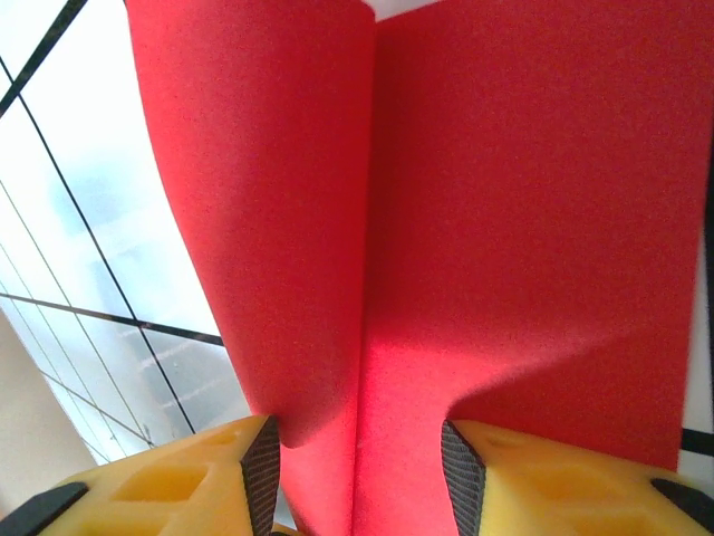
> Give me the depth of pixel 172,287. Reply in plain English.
Close to 135 millimeters.
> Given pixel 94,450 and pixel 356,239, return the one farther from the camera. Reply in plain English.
It would be pixel 94,450.
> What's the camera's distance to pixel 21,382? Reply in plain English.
Roughly 518 millimeters from the viewpoint.
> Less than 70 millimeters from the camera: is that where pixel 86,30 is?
no
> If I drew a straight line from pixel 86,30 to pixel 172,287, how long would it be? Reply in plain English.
It's about 69 millimeters.
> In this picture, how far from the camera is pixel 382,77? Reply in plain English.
The camera is 64 millimeters from pixel 382,77.
